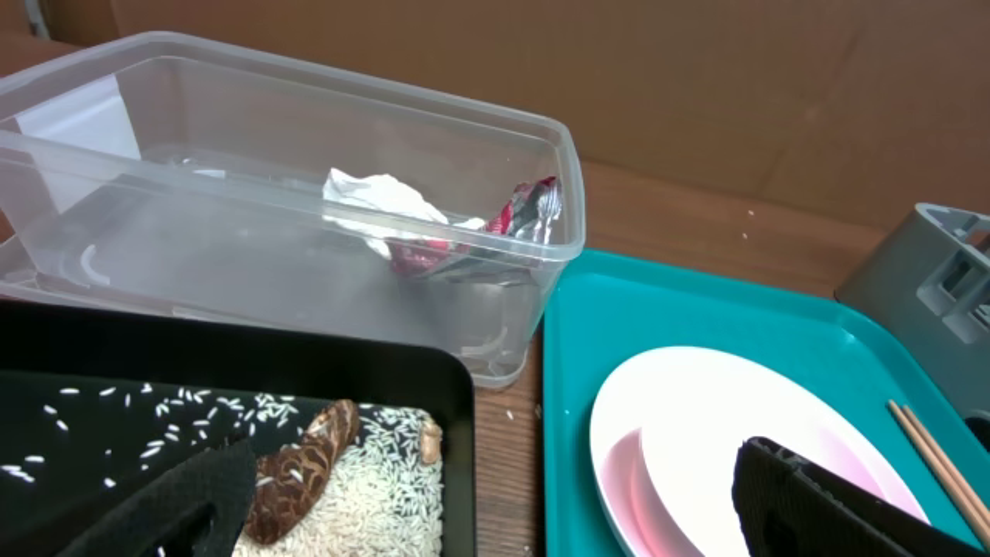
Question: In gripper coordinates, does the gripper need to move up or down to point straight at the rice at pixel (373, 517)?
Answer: down

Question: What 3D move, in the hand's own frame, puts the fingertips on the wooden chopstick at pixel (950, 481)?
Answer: 28.8cm right; 18.1cm down; 15.7cm forward

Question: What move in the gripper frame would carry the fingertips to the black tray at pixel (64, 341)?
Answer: 20.7cm left; 5.9cm down; 13.0cm forward

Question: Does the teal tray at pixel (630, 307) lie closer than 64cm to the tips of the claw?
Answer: yes

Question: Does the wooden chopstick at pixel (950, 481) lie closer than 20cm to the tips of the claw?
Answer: no

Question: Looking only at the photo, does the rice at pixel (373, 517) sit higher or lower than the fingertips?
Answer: lower

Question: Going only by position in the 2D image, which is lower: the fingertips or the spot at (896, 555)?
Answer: the spot at (896, 555)

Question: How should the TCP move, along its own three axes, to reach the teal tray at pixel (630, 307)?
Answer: 10.5cm right; 12.1cm down; 27.5cm forward

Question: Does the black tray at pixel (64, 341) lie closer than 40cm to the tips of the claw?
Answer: yes

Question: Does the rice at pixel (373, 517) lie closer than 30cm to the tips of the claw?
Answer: yes

